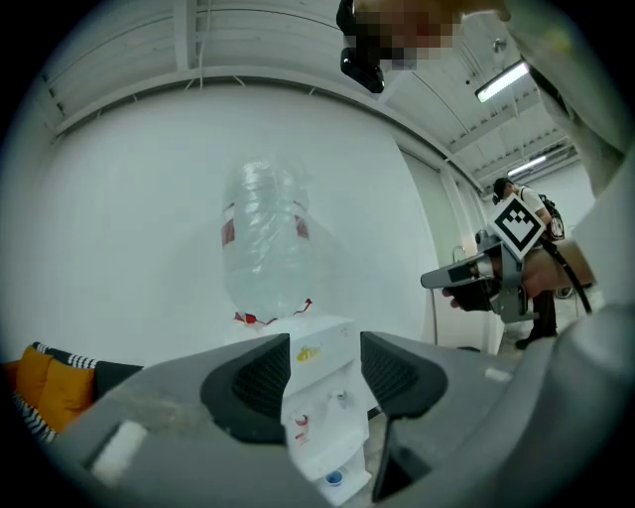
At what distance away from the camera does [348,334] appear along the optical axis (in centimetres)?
34.9

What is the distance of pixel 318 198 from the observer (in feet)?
2.62

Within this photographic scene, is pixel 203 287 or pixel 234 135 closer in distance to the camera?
pixel 203 287

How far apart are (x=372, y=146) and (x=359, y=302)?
1.33 metres

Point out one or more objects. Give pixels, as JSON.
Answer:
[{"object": "cup", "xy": [332, 479]}]

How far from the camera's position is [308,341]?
275 millimetres

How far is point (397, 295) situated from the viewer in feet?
2.81

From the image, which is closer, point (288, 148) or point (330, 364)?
point (330, 364)

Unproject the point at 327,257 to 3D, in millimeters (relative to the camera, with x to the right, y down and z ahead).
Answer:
(45, -5, 747)

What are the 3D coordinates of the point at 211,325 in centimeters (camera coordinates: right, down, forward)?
(-43.2, 27.2, 49.6)

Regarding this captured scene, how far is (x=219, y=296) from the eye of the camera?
535mm

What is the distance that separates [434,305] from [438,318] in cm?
11.0

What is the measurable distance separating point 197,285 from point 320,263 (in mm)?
557

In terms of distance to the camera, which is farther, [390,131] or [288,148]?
[390,131]

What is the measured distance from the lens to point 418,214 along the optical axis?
113.9 centimetres

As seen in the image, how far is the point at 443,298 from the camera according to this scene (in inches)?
34.76

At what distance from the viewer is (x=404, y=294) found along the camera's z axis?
34.61 inches

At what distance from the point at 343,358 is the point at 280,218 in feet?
1.23
